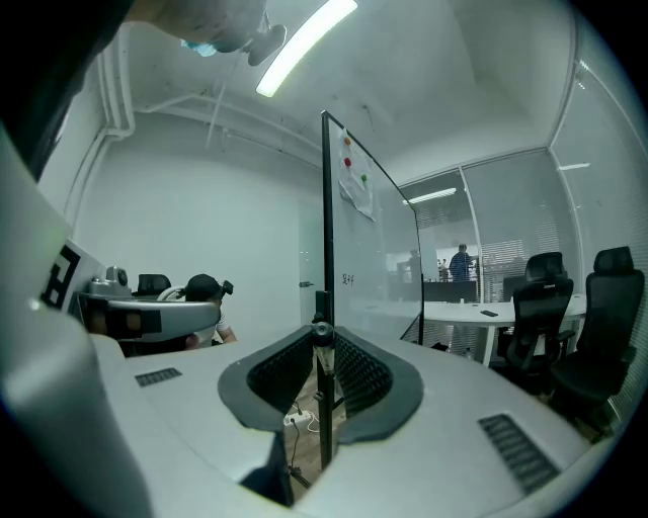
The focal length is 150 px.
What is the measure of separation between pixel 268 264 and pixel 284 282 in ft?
1.210

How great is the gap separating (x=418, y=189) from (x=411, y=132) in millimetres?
952

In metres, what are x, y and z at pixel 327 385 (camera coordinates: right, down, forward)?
(0.006, 0.272, 0.265)

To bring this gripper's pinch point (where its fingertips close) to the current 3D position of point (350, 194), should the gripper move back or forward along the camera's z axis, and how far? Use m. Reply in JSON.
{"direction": "forward", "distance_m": 0.287}

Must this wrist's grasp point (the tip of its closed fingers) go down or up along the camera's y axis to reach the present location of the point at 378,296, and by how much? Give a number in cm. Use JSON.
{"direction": "down", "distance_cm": 7.7}

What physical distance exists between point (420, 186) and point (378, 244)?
5.841 feet

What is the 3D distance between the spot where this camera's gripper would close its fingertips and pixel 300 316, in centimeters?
251.4

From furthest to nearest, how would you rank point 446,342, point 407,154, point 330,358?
point 407,154, point 446,342, point 330,358

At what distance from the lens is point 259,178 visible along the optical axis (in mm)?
2114

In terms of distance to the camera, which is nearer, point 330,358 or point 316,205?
point 330,358

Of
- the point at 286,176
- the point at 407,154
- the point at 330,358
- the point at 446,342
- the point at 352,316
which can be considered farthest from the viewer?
the point at 286,176

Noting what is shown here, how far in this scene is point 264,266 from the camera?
6.836 ft

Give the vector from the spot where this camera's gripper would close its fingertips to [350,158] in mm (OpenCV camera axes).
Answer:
(88, -361, 319)

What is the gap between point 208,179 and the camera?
5.270 ft

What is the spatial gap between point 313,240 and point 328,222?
244.4 centimetres

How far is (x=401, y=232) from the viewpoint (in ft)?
2.440

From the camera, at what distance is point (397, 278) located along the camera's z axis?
2.061 feet

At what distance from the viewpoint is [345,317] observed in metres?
0.334

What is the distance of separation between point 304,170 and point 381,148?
4.894 feet

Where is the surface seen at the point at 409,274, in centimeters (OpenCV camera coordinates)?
(48.0, 10.1, 80.0)

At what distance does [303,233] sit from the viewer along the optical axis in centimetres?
260.6

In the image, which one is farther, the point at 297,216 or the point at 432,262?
the point at 297,216

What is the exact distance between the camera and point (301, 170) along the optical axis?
8.938 feet

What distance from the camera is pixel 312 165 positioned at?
2.702 meters

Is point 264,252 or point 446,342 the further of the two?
point 264,252

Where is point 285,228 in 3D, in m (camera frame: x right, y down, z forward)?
(-0.633, -0.458, 2.367)

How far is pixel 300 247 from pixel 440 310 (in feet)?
7.019
